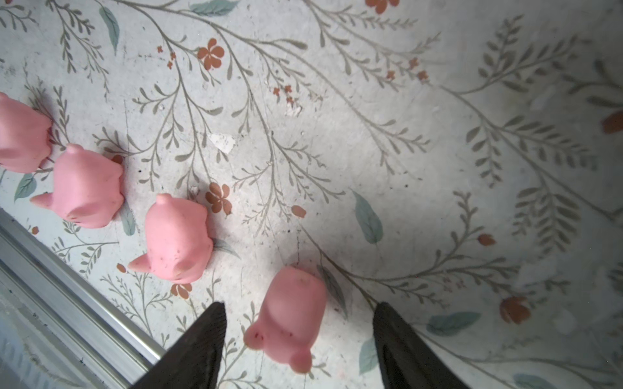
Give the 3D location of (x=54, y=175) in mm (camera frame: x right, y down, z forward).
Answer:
(-141, -7, 125)

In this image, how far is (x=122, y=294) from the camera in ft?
0.52

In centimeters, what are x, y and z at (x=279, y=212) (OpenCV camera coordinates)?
(-1.2, 1.2, 12.0)

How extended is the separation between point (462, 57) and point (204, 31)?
12.6 cm

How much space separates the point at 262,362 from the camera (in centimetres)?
13.5

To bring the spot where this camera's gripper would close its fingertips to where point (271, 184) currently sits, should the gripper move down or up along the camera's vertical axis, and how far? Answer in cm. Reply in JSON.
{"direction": "up", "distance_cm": 5.3}

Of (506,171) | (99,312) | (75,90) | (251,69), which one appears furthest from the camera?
(99,312)

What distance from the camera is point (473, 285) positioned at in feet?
0.33

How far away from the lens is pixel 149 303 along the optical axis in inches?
5.99

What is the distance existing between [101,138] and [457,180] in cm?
20.9

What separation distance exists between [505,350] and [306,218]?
108mm

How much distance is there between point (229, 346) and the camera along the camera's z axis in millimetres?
140

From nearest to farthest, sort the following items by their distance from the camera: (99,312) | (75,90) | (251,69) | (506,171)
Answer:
(506,171) < (251,69) < (75,90) < (99,312)

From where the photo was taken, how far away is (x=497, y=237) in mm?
96

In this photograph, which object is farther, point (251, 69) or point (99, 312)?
point (99, 312)

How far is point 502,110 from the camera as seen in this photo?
0.296ft

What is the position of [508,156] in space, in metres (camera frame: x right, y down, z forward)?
(0.088, -0.013, 0.091)

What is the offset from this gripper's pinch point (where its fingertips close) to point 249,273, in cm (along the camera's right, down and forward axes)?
(-2.9, -0.4, 3.5)

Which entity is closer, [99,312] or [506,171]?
[506,171]

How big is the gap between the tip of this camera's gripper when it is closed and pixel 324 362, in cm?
5.3

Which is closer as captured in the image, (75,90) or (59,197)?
(59,197)

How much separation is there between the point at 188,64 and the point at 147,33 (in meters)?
0.03

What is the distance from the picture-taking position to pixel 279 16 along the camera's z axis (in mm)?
108

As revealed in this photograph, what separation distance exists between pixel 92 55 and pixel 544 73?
0.24 meters

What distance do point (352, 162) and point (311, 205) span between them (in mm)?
30

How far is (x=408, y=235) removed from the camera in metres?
0.10

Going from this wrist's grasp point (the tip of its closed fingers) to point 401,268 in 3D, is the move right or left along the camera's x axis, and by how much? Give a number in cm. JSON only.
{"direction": "right", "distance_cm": 5.1}
